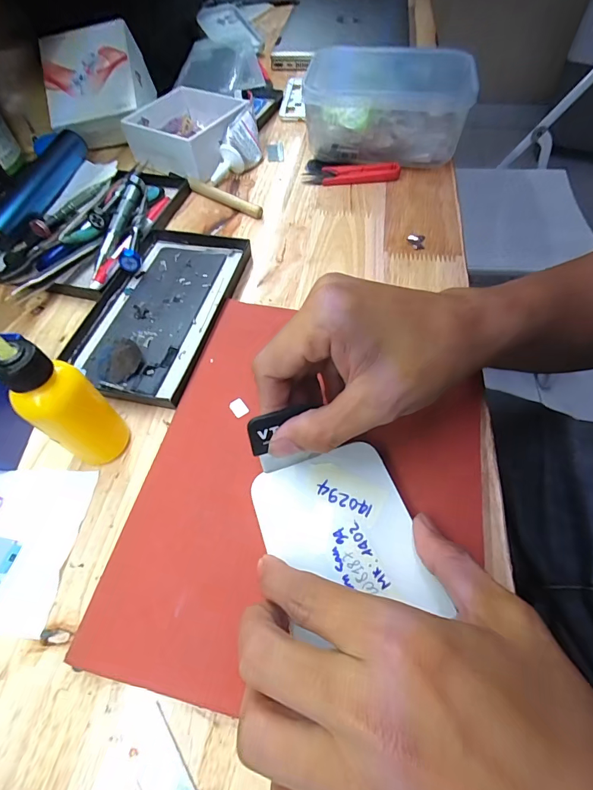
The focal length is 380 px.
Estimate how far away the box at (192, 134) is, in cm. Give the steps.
Opposite edges: (121, 128), (248, 106)
True size ≈ 14.7 cm
Apparent size = sqrt((248 - 121)^2 + (128 - 106)^2) = 129 px
Distance = focal length * true size / apparent size = 380 * 14.7 / 129 = 43.3 cm
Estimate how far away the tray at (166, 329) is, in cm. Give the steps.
Opposite edges: (192, 233), (109, 398)
True size ≈ 15.0 cm
Apparent size = sqrt((192 - 109)^2 + (398 - 233)^2) = 185 px
Distance = focal length * true size / apparent size = 380 * 15.0 / 185 = 30.8 cm
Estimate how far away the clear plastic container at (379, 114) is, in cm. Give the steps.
Opposite edges: (302, 95), (478, 95)
True size ≈ 19.1 cm
Apparent size = 478 - 302 = 176 px
Distance = focal length * true size / apparent size = 380 * 19.1 / 176 = 41.2 cm
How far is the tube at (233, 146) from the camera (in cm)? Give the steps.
Opposite edges: (244, 108), (222, 180)
True size ≈ 8.2 cm
Apparent size = sqrt((244 - 222)^2 + (180 - 108)^2) = 75 px
Distance = focal length * true size / apparent size = 380 * 8.2 / 75 = 41.5 cm
